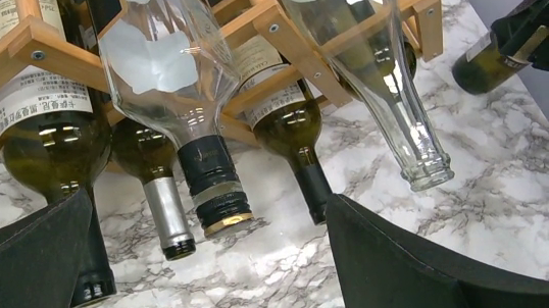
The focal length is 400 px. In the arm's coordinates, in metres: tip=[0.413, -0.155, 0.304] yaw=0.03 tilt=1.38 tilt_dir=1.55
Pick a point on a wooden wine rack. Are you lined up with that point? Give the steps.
Wooden wine rack: pixel (50, 51)
Spot straight below the gripper: (143, 305)
Gap right in the image ≈ -0.080 m
Gap up in the image ≈ 0.099 m
Image right, in the arm's axes = (cos(yaw), sin(yaw)) = (cos(0.03), sin(0.03)) = (1.000, 0.030)
Image up, in the arm's axes = (-sin(yaw), cos(yaw)) = (-0.030, 1.000)
Move = gap right × image right + gap up × image up = -0.080 × (1.000, 0.030) + 0.099 × (-0.030, 1.000) = (-0.083, 0.097) m
Target = tip + move = (0.413, -0.155) + (-0.083, 0.097) = (0.330, -0.058) m
Length of the move = √((-0.083)² + 0.097²) = 0.128 m
Lined up (within 0.02 m)? 0.128 ≥ 0.02, so no
